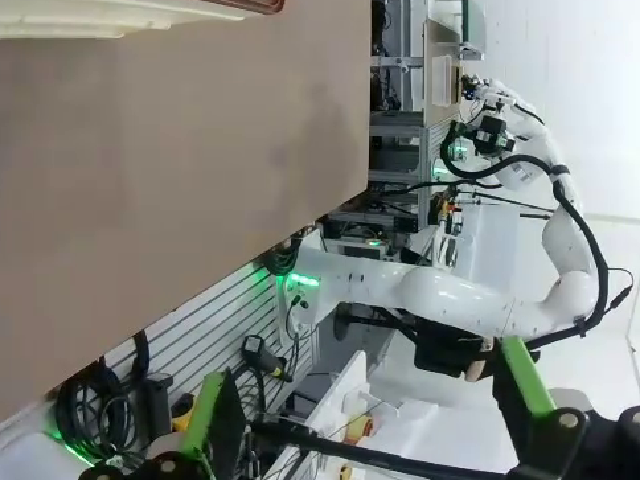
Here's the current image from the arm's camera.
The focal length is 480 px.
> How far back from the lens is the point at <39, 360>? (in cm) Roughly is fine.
44 cm
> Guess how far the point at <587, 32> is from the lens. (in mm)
2986 mm
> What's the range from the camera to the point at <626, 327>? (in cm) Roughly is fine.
352 cm
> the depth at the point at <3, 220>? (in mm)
384 mm
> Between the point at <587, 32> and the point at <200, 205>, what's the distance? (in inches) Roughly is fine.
138 in
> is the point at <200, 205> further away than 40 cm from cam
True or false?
true
